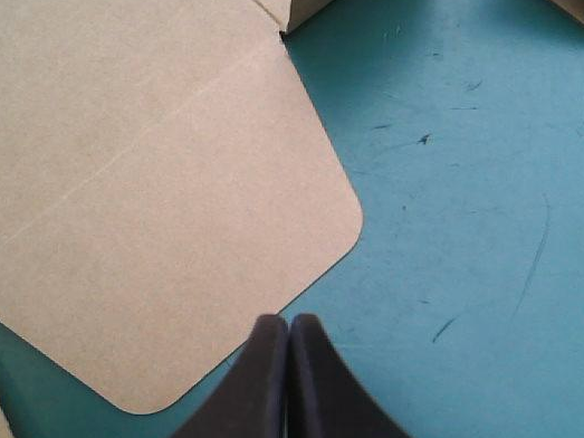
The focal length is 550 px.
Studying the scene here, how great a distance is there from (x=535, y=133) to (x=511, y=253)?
53 mm

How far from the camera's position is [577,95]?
0.234 m

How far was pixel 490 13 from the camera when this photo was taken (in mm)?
250

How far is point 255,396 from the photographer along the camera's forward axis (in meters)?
0.085

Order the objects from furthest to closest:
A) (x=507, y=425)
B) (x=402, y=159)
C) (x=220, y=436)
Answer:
(x=402, y=159)
(x=507, y=425)
(x=220, y=436)

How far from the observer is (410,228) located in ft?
0.731

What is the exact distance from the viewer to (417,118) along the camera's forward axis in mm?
237

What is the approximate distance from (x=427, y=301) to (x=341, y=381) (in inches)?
5.15

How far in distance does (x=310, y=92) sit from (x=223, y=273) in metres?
0.090

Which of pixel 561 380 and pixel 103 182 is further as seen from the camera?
pixel 103 182

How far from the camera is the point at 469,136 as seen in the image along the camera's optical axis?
23.3 centimetres

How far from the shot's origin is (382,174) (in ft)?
0.757

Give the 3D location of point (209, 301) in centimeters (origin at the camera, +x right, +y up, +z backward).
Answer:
(-3.3, -3.3, -21.9)

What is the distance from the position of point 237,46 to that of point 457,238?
13.1 centimetres

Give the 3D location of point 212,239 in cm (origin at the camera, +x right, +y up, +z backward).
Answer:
(-3.3, -0.8, -22.6)

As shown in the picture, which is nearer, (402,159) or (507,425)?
(507,425)

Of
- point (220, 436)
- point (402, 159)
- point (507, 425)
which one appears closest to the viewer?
point (220, 436)

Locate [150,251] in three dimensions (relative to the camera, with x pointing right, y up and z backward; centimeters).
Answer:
(-5.8, -1.4, -22.7)

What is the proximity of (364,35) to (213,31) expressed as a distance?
0.231 feet

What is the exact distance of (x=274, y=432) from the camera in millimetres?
76

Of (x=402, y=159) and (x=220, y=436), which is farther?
(x=402, y=159)

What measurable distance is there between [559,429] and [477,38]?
161 mm

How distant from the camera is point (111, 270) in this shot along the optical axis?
0.226 m
